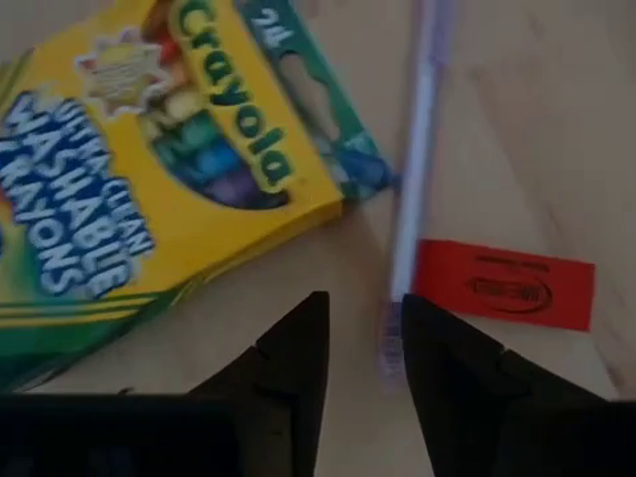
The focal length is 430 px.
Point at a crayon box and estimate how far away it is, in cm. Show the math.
Location: (105, 186)
Edges: (47, 40), (187, 291)
Apparent span = √((187 − 47)² + (291 − 40)²) = 287 px
Physical span ≈ 7.2 cm
Depth = focal length × physical span ÷ apparent span = 430 × 7.2 ÷ 287 = 10.8 cm
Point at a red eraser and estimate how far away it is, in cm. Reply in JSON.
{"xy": [505, 281], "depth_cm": 12.0}
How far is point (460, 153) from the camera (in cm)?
12.4
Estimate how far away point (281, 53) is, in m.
0.126
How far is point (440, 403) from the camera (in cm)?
7.9
